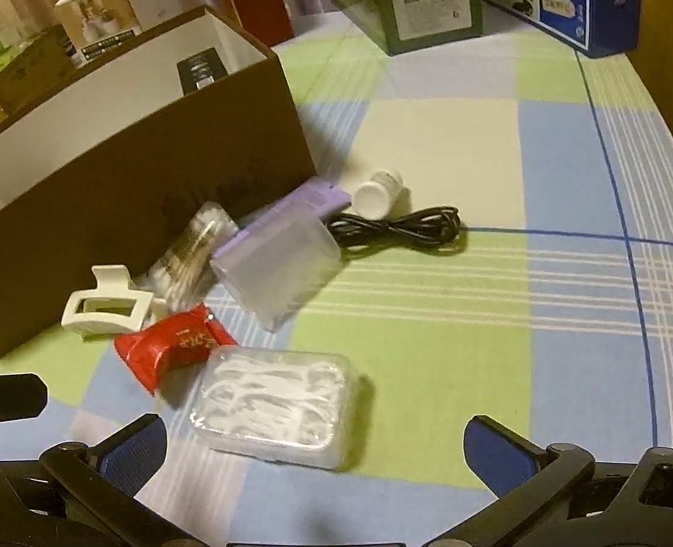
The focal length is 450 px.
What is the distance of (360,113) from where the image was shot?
42.5 cm

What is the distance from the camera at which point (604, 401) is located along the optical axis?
21.3 centimetres

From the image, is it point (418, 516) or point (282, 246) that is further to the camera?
point (282, 246)

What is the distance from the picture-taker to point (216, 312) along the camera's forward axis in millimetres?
314

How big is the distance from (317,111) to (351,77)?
0.073m

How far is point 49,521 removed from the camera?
0.172 feet

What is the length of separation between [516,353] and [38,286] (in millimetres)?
350

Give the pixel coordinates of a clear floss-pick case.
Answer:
[277, 406]

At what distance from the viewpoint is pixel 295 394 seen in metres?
0.230

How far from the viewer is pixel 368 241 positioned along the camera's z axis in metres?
0.312

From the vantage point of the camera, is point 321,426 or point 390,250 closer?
point 321,426

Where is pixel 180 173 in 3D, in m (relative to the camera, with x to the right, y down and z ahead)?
(-0.112, -0.074, 0.312)

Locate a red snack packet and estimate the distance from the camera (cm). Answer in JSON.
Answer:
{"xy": [173, 344], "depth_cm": 26.4}

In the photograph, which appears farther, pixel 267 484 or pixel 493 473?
pixel 267 484

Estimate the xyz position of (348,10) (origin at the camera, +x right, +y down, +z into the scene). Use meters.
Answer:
(0.021, -0.375, 0.575)

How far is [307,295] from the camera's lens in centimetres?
30.6

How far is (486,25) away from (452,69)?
0.458ft

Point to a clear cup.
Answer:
[279,265]

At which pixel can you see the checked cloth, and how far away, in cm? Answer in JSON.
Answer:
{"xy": [500, 314], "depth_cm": 26.4}

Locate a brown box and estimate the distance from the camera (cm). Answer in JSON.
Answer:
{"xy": [121, 192], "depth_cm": 29.9}

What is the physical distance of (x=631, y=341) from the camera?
0.230 metres

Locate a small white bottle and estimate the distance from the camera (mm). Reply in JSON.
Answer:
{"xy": [378, 192], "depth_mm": 298}

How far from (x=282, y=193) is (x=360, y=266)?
10.3cm
